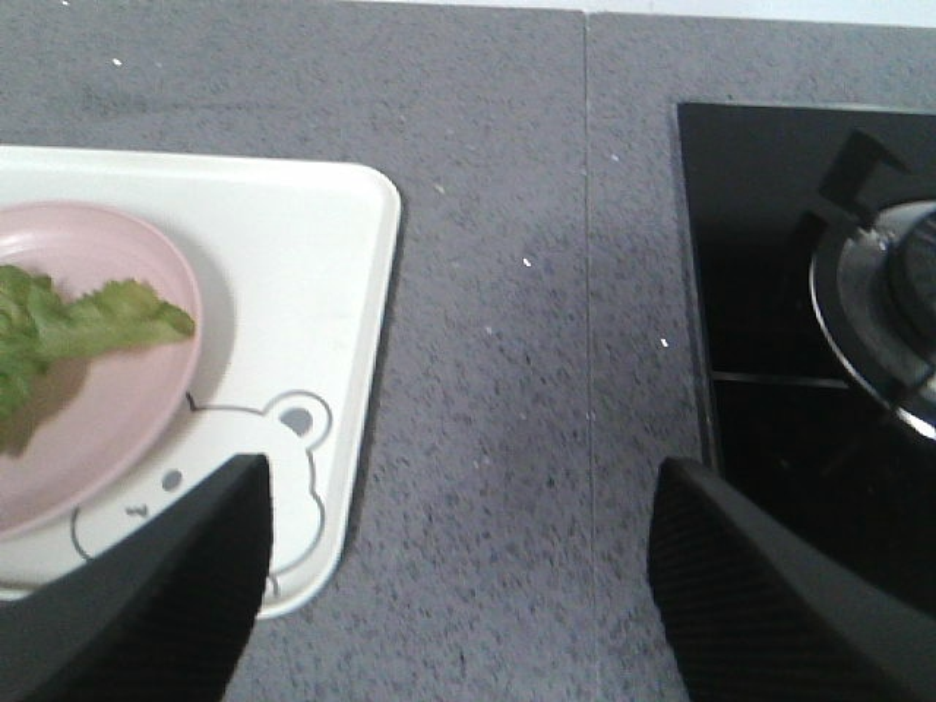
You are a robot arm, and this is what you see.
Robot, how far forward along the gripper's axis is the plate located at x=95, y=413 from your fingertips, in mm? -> 219 mm
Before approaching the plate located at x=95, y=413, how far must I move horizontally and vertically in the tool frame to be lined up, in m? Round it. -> left by 0.18 m; down by 0.10 m
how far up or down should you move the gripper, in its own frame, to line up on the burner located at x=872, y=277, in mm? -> down by 48 mm
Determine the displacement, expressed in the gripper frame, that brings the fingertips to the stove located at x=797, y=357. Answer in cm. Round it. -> right by 17 cm; down by 8 cm; forward by 24 cm
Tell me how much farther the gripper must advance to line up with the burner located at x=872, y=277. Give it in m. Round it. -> 0.28 m
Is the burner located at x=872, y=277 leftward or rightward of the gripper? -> right
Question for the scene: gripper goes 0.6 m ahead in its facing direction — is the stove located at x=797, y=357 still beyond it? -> no
